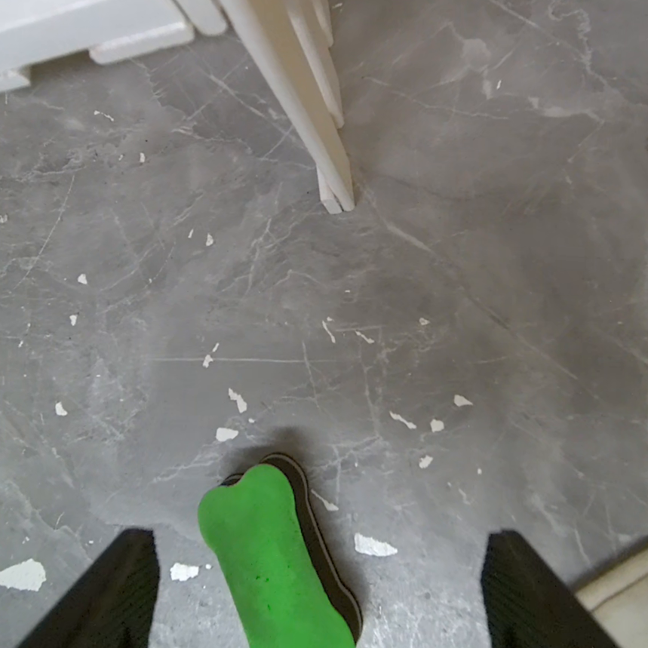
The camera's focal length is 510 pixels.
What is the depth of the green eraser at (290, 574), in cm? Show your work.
True size: about 3.7 cm
Edges: (233, 598), (329, 559)
Apparent size = sqrt((329 - 233)^2 + (598 - 559)^2) = 104 px
Distance = focal length * true size / apparent size = 510 * 3.7 / 104 = 18.1 cm
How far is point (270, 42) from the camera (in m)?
0.103
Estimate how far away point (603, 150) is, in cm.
19.8
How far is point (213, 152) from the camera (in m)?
0.234
